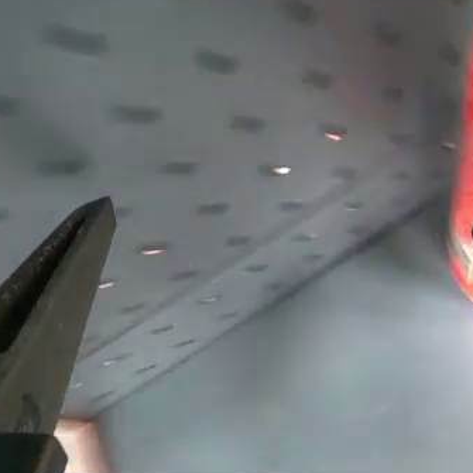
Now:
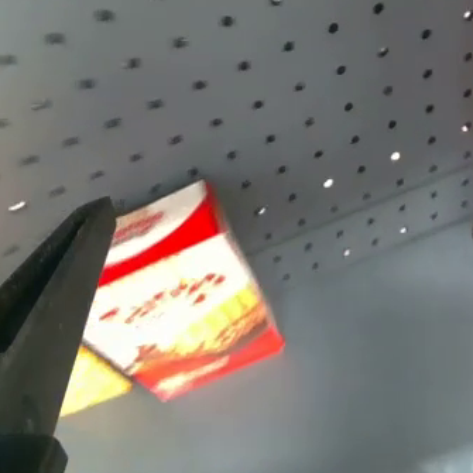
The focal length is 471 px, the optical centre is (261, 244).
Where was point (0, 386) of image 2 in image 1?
on the gripper
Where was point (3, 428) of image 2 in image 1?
on the gripper
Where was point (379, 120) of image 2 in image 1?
[152, 169]
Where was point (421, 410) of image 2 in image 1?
out of view
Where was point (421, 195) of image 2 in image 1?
[285, 242]
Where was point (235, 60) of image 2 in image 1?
out of view
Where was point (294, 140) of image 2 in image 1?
out of view
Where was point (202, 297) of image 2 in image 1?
out of view
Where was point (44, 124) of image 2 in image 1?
out of view
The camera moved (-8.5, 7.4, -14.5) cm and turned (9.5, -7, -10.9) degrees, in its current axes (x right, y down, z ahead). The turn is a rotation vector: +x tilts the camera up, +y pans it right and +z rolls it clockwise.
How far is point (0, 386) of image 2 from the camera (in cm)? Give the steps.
Match in image 1: it moves with the camera, so can't triangulate
Depth ≈ 7.3 cm
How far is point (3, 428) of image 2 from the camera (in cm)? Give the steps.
Match in image 1: it moves with the camera, so can't triangulate
Depth ≈ 7.5 cm
